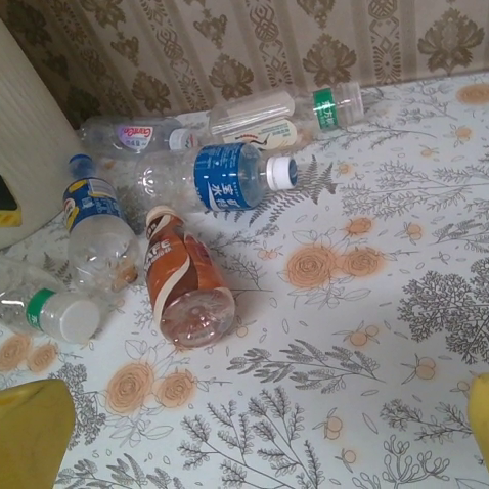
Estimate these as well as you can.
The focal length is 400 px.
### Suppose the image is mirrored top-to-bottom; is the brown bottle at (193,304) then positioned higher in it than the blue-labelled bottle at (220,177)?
Yes

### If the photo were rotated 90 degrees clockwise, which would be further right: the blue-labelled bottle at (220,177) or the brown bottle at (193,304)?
The blue-labelled bottle

